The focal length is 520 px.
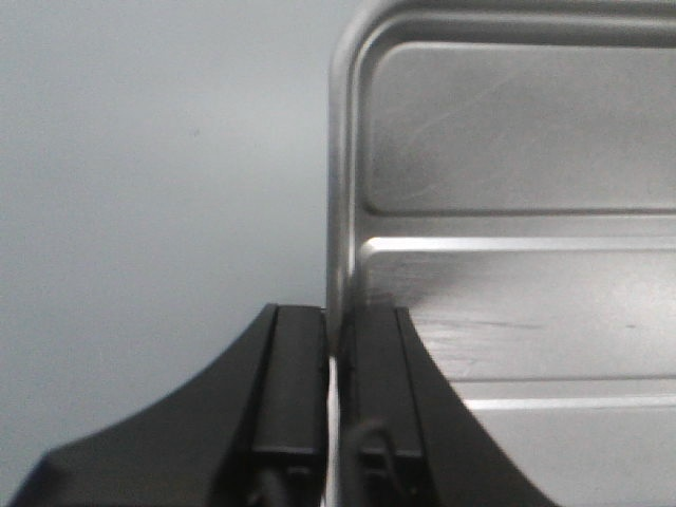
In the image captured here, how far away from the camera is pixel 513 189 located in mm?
126

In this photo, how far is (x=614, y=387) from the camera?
142mm

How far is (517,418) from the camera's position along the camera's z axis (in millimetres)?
146

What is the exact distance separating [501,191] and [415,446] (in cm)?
7.2

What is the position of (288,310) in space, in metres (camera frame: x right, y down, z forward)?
(-0.008, 0.018, 0.116)

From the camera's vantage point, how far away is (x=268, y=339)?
4.00 inches

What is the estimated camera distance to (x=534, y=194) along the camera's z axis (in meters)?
0.127

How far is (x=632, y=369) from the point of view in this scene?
0.462 ft

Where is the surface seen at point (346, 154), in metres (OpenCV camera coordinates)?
(0.005, -0.017, 0.120)

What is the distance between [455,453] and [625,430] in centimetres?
10.3

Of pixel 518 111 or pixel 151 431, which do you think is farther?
pixel 518 111

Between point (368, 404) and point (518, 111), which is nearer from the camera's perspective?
point (368, 404)

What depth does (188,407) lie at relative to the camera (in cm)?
7.6

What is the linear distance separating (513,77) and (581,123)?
0.020m

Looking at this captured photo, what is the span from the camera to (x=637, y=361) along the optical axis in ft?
0.460

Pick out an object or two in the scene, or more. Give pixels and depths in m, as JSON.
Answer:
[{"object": "silver tray", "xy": [508, 138], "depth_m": 0.123}]

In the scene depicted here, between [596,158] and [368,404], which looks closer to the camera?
[368,404]
